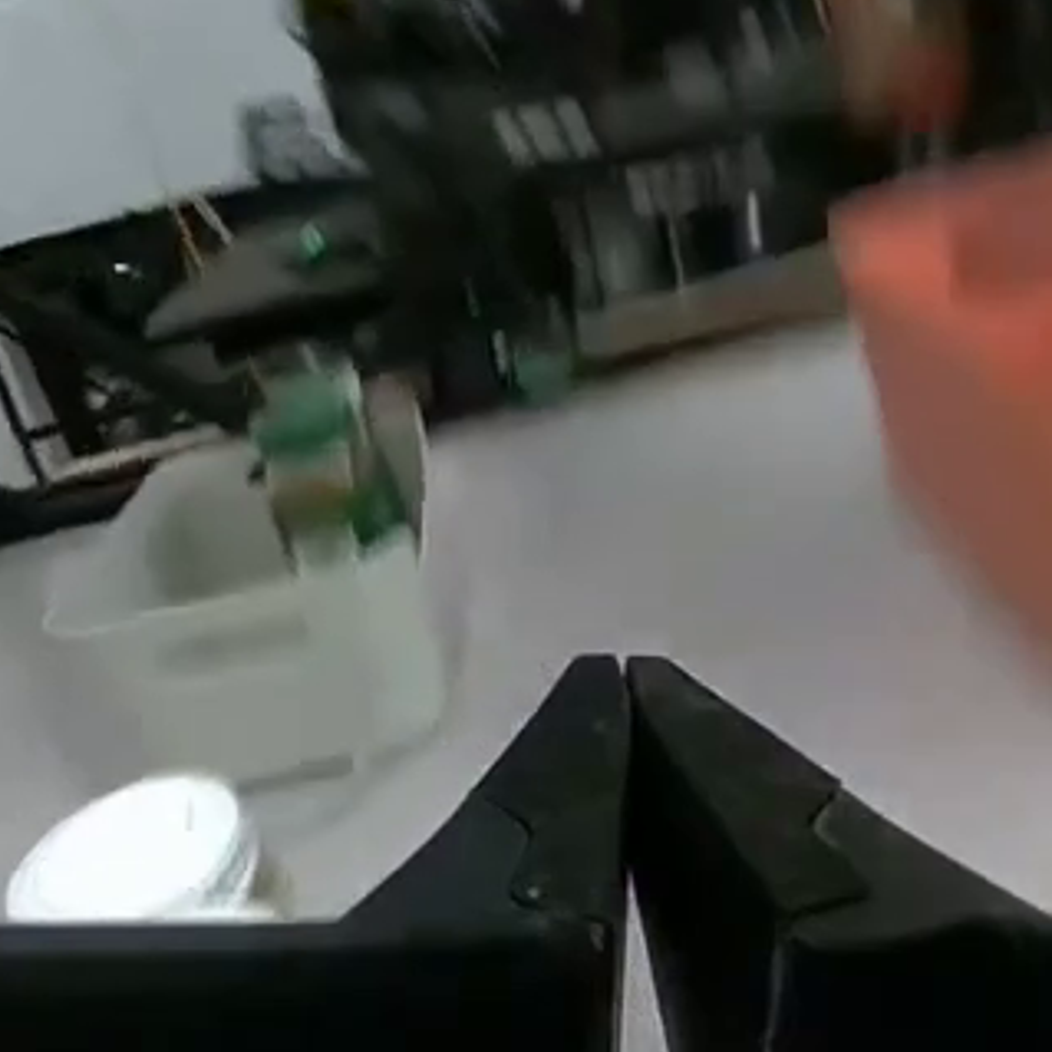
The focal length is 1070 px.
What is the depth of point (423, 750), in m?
0.407
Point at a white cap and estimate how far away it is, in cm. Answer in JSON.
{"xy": [150, 859], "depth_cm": 19.6}
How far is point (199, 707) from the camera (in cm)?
39.2
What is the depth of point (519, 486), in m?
0.626
